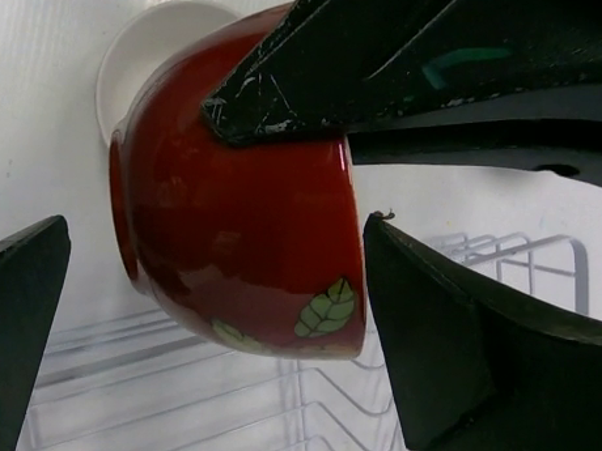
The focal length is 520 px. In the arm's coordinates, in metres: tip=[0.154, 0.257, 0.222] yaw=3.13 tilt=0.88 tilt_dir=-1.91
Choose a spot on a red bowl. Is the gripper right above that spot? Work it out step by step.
Red bowl: pixel (240, 239)
Going straight down, the gripper lands at: (213, 230)
Error right in the picture: about -0.002 m
Error up in the picture: about 0.003 m
Picture right, in the arm's axes = (cos(yaw), sin(yaw)) = (cos(3.13), sin(3.13)) = (-1.000, 0.012)
Picture up, in the arm's axes = (-sin(yaw), cos(yaw)) = (-0.012, -1.000)
Move = error right * picture right + error up * picture up = -0.002 * (-1.000, 0.012) + 0.003 * (-0.012, -1.000) = (0.002, -0.003) m
Target = tip + move = (0.154, 0.257) + (0.002, -0.003) = (0.156, 0.254) m
Distance to move = sqrt(0.002^2 + (-0.003)^2) = 0.004 m
Lined up (within 0.02 m)? 0.004 < 0.02, so yes
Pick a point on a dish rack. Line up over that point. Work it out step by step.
Dish rack: pixel (138, 400)
Going straight down, the gripper lands at: (213, 230)
Error right in the picture: about 0.016 m (measured in the arm's xy plane; from this camera angle, the point appears left of the landing spot)
Error up in the picture: about -0.161 m
Picture right, in the arm's axes = (cos(yaw), sin(yaw)) = (cos(3.13), sin(3.13)) = (-1.000, 0.012)
Picture up, in the arm's axes = (-sin(yaw), cos(yaw)) = (-0.012, -1.000)
Move = error right * picture right + error up * picture up = 0.016 * (-1.000, 0.012) + (-0.161) * (-0.012, -1.000) = (-0.014, 0.161) m
Target = tip + move = (0.154, 0.257) + (-0.014, 0.161) = (0.140, 0.418) m
Distance to move = sqrt((-0.014)^2 + 0.161^2) = 0.162 m
Already lined up (within 0.02 m)? 0.162 >= 0.02, so no
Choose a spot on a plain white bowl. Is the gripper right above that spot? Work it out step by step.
Plain white bowl: pixel (166, 28)
Going straight down, the gripper lands at: (213, 230)
Error right in the picture: about 0.029 m (measured in the arm's xy plane; from this camera angle, the point appears left of the landing spot)
Error up in the picture: about 0.093 m
Picture right, in the arm's axes = (cos(yaw), sin(yaw)) = (cos(3.13), sin(3.13)) = (-1.000, 0.012)
Picture up, in the arm's axes = (-sin(yaw), cos(yaw)) = (-0.012, -1.000)
Move = error right * picture right + error up * picture up = 0.029 * (-1.000, 0.012) + 0.093 * (-0.012, -1.000) = (-0.030, -0.093) m
Target = tip + move = (0.154, 0.257) + (-0.030, -0.093) = (0.124, 0.164) m
Distance to move = sqrt((-0.030)^2 + (-0.093)^2) = 0.098 m
Lined up (within 0.02 m)? 0.098 >= 0.02, so no
